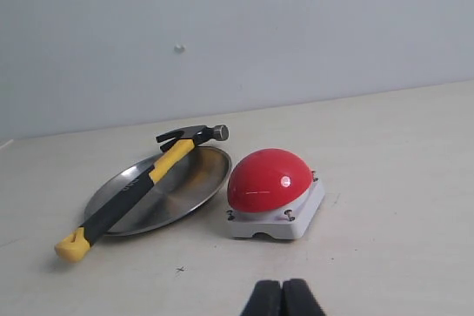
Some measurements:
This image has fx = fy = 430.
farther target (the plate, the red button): plate
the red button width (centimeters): 8.6
